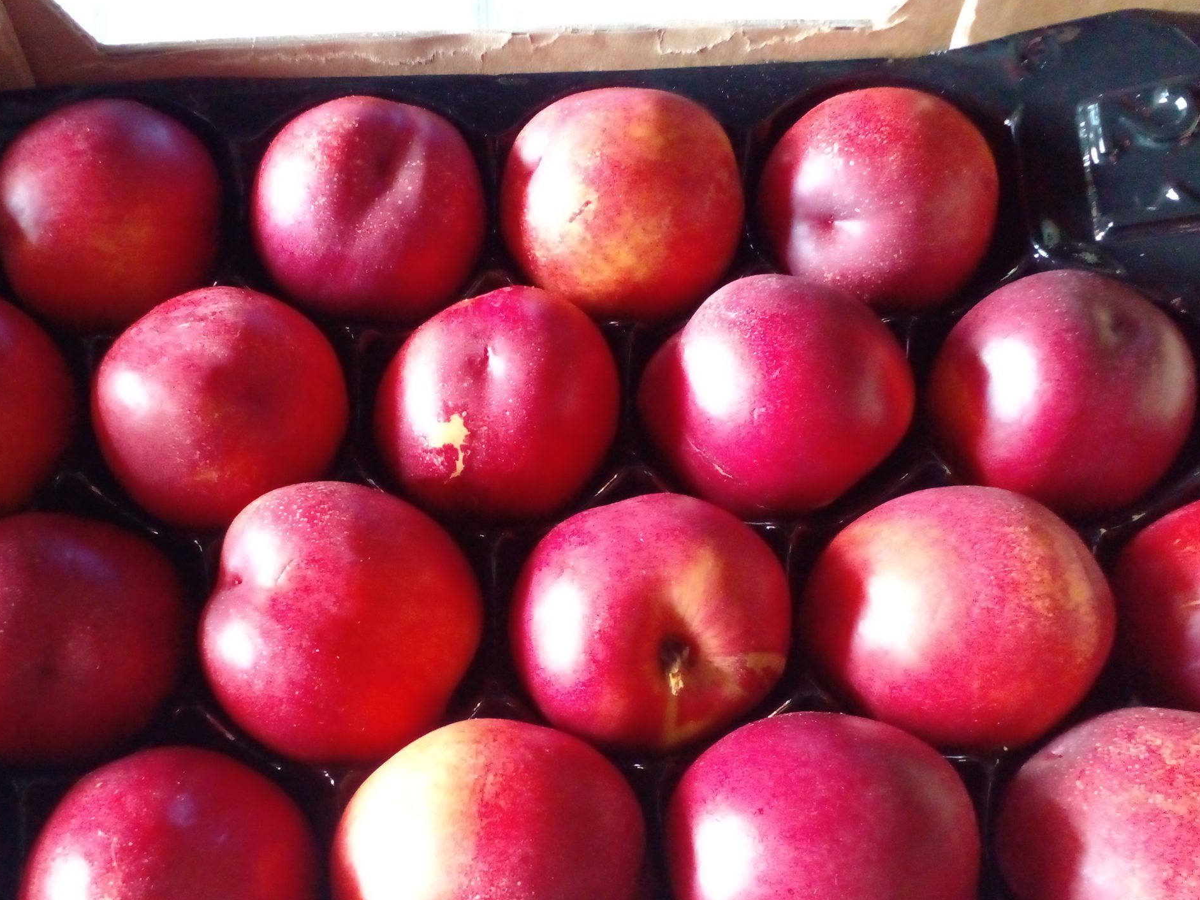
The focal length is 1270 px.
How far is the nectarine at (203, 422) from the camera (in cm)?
34.9
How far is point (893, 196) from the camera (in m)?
0.348
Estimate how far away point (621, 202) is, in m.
0.347
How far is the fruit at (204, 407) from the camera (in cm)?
34.9
